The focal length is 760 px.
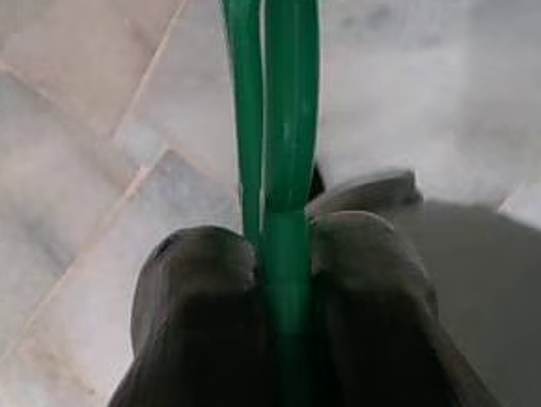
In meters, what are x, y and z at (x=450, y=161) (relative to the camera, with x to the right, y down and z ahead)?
(0.146, -0.034, 0.629)

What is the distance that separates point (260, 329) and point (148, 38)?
56.6 cm

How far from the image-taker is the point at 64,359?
641 mm

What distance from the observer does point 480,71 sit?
0.620 meters

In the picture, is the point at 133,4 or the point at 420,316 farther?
the point at 133,4

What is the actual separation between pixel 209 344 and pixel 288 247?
17mm

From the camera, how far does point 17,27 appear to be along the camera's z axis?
604mm

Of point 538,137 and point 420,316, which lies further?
point 538,137

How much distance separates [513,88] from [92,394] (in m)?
0.435

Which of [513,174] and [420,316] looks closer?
[420,316]

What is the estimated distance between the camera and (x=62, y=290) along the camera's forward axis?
633 millimetres

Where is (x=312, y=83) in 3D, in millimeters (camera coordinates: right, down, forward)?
(4, -13, 82)

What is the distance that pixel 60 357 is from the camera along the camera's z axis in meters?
0.640

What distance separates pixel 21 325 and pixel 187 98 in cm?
24.1

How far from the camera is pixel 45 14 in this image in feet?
1.979

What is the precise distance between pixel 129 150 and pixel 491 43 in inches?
11.94

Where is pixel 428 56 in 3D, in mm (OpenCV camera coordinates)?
(125, -117, 616)

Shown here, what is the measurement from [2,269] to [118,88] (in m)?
0.183

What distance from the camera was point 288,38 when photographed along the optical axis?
79 mm

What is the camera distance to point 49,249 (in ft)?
2.062

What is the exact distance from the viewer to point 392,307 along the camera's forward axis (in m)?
0.072
